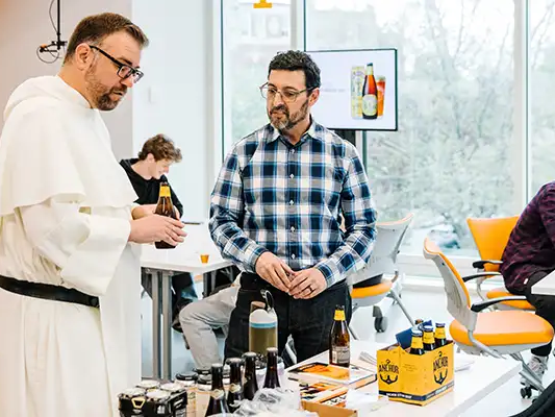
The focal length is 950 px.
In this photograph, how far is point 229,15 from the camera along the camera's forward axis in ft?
29.0

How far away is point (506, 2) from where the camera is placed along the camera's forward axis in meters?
7.61

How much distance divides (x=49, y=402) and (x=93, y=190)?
59 centimetres

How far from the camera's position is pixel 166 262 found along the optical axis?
490 cm

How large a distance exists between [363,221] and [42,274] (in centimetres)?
124

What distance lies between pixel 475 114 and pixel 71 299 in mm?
5789

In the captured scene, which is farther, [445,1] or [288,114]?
[445,1]

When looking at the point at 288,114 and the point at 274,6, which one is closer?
the point at 288,114

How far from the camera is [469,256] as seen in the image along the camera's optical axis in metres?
7.90

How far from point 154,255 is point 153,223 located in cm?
249

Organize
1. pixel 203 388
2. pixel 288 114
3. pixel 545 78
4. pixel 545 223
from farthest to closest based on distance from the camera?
1. pixel 545 78
2. pixel 545 223
3. pixel 288 114
4. pixel 203 388

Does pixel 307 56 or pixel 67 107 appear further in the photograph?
pixel 307 56

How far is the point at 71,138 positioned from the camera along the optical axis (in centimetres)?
258

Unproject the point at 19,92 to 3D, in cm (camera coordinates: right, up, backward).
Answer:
(-72, 32, -266)

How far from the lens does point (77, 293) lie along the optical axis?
262 cm

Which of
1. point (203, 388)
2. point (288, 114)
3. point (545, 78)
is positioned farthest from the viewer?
point (545, 78)

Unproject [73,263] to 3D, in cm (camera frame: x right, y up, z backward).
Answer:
(-54, -14, -250)

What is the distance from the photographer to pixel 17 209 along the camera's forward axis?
2565 mm

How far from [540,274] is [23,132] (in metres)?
3.33

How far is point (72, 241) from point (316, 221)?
105cm

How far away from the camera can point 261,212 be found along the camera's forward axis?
3.32 metres

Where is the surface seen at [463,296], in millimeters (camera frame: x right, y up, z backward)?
(857, -404, -4360)

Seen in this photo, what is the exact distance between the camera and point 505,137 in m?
7.75
